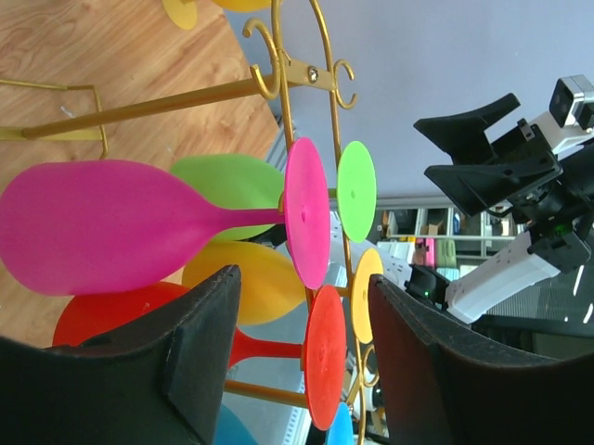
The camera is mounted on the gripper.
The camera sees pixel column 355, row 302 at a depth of 25.9 cm.
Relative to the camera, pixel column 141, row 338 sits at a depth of 7.1 cm.
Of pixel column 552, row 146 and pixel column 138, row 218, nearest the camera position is pixel column 138, row 218.
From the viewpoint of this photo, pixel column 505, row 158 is 41.8 cm away.
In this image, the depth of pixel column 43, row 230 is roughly 19.1 cm.
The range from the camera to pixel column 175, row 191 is 19.6 cm.
